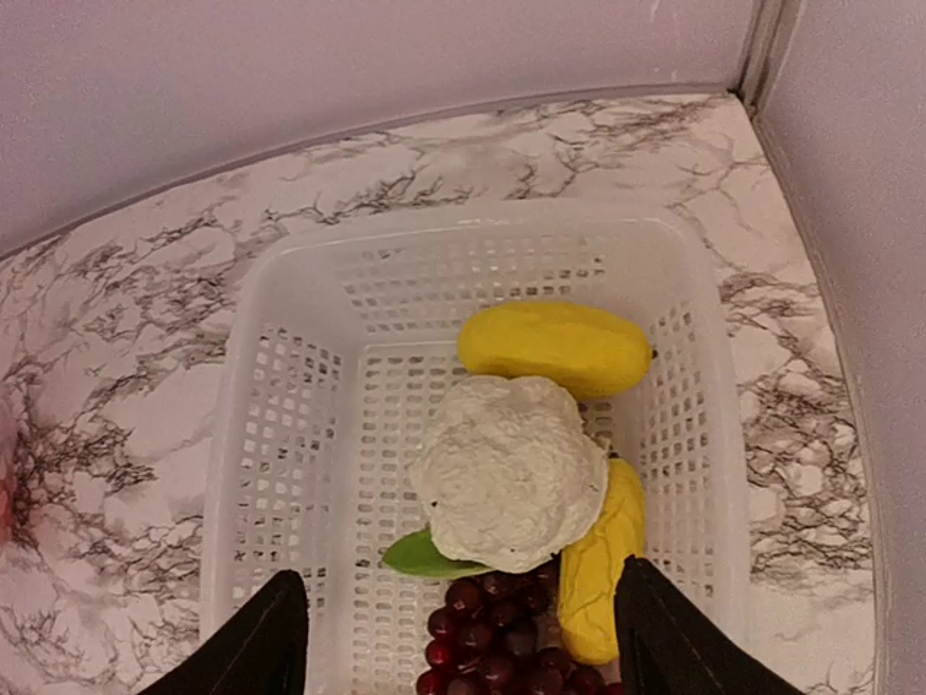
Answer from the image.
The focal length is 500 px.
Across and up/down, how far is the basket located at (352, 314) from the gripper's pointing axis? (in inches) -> 2.6 in left, 1.6 in down
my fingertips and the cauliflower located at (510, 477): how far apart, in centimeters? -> 13.2 cm
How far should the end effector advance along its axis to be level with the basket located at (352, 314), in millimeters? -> 246 mm
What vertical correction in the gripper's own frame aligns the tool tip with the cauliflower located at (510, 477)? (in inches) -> 2.5 in down
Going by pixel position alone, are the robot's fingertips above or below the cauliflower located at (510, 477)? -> below
